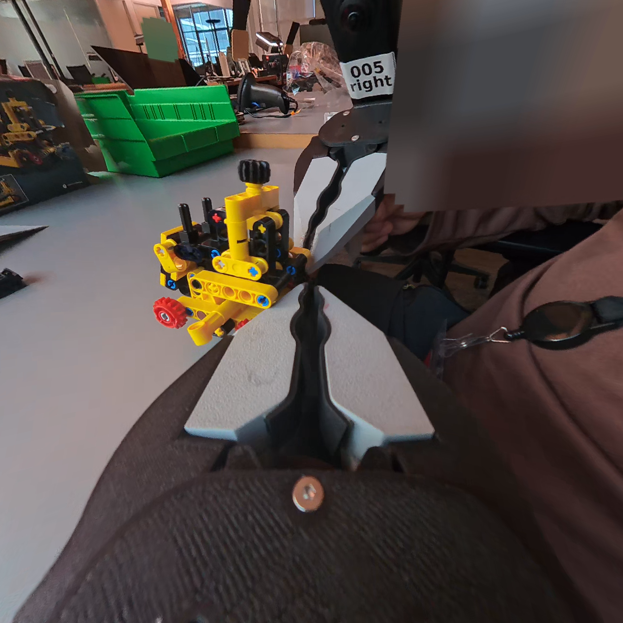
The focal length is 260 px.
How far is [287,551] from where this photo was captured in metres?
0.043

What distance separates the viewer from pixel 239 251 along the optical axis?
10.9 centimetres

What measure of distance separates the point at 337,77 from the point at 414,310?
1.896ft

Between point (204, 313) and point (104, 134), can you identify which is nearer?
point (204, 313)

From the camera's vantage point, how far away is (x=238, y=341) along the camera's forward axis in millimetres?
93

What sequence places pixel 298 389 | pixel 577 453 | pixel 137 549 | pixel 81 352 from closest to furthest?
pixel 137 549 < pixel 298 389 < pixel 577 453 < pixel 81 352

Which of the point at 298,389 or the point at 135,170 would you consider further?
the point at 135,170

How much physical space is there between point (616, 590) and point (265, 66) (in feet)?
14.398

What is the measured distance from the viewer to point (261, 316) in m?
0.105

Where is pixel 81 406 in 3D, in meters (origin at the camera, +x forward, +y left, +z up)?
(0.124, 0.109, -0.045)

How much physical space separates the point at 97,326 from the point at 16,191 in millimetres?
319

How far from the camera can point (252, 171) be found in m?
0.105

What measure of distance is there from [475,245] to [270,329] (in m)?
0.318

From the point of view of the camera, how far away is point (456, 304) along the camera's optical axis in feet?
1.097

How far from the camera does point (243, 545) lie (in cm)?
4.3

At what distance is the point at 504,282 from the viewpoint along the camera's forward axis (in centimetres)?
42.1

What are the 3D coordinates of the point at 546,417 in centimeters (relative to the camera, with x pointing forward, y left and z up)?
(13.2, -11.9, -5.4)

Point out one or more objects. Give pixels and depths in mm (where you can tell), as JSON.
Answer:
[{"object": "green bin", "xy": [162, 135]}, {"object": "lego model", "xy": [236, 262], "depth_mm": 110}]
